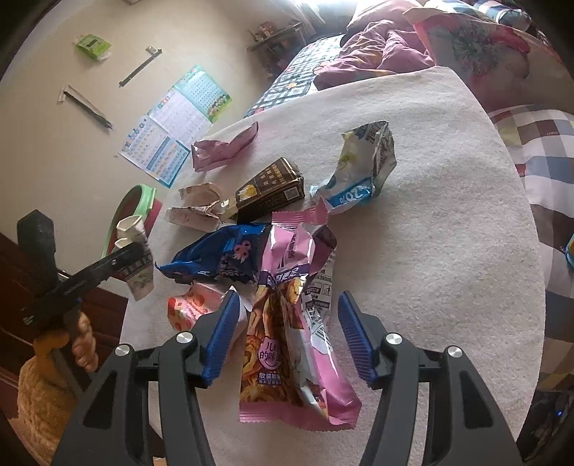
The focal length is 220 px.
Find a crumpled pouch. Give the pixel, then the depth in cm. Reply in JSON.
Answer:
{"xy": [362, 172], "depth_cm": 14.9}

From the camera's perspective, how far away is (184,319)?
16.7 centimetres

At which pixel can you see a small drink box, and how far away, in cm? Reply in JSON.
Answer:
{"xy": [273, 190], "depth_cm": 20.0}

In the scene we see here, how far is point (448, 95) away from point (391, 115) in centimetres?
8.8

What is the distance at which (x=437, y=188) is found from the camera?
14.2cm

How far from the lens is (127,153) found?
1.26 m

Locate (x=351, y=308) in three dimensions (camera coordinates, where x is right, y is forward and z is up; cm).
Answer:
(3.1, 10.0, -3.2)

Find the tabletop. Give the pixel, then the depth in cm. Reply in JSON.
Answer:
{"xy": [448, 251], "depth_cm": 12.1}

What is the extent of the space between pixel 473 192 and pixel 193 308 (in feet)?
0.83

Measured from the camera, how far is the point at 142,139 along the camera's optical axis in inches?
52.44

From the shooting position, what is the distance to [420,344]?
10.8 cm

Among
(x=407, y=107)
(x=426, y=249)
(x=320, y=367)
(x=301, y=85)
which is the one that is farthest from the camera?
(x=301, y=85)

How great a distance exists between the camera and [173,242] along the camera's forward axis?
306mm

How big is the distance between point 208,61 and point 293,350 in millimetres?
2518

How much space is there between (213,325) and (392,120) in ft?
0.81

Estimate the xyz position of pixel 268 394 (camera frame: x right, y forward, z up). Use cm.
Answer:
(-1.0, 9.3, -7.8)

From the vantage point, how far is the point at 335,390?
83mm

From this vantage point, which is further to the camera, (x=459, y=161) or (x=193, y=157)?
(x=193, y=157)

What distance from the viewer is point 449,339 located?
0.10 m

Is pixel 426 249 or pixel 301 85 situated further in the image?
pixel 301 85

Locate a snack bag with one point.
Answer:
[287,341]
